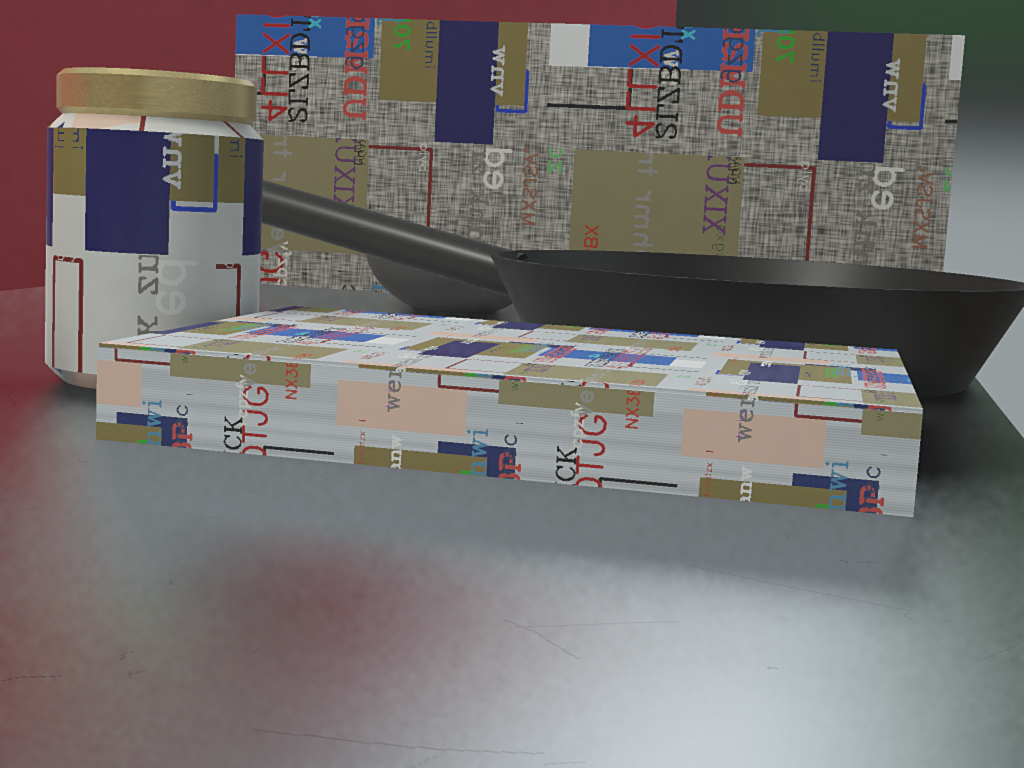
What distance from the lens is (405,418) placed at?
0.385m

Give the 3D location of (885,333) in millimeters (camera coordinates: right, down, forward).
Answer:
(142, -19, 554)

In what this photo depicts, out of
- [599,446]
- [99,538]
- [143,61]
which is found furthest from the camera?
[143,61]

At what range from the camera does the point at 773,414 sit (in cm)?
36.4

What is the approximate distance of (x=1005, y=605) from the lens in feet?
0.930

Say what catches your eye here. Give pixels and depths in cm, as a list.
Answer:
- jar (148,208): 47.9 cm

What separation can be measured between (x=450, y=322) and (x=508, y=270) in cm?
11.0

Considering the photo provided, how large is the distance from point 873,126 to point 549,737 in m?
0.938

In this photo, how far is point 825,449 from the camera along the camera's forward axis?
14.26 inches

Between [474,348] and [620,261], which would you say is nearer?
[474,348]

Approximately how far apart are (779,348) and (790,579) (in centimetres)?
20.0

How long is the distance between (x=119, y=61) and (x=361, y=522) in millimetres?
3620

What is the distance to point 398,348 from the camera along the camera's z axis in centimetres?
42.7

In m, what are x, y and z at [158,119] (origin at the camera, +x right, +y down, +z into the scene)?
(-0.116, -0.087, 0.480)

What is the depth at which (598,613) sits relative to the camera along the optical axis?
0.264 meters

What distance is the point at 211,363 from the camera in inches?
15.53

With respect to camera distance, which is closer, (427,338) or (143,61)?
(427,338)

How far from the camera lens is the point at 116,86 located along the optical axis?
0.477 meters
